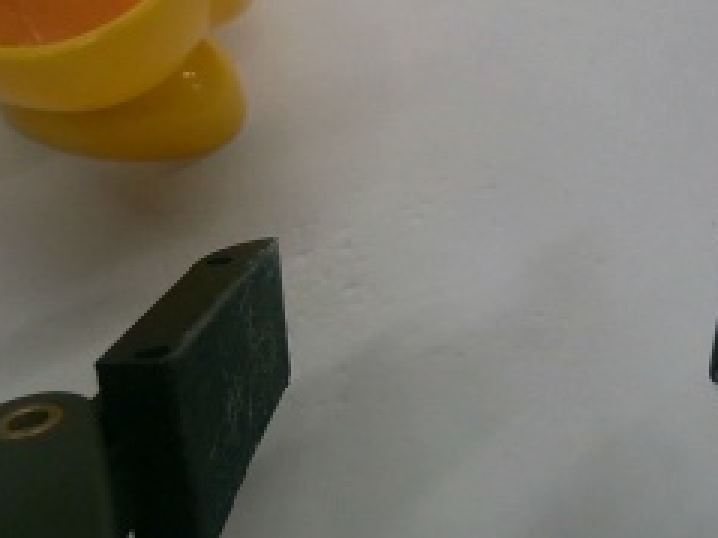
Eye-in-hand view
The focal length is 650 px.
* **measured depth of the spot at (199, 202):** 5.7 inches
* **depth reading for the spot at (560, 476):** 4.8 inches
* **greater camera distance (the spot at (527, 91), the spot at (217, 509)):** The spot at (527, 91)
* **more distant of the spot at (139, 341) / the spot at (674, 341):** The spot at (674, 341)
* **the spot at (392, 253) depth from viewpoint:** 5.6 inches
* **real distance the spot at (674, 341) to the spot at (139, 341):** 4.4 inches
